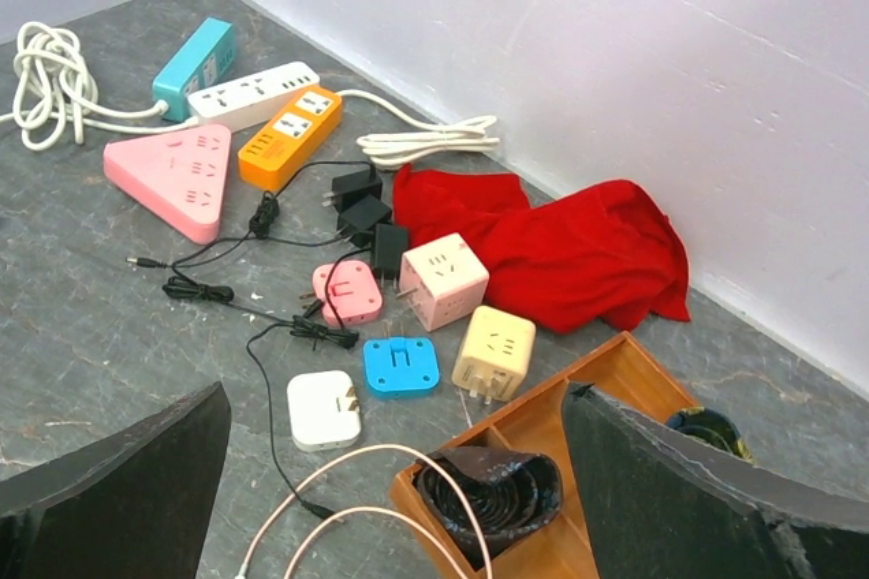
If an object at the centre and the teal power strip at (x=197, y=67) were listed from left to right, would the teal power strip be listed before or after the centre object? before
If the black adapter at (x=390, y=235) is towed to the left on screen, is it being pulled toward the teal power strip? yes
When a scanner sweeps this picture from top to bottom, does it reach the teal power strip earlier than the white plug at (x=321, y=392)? yes
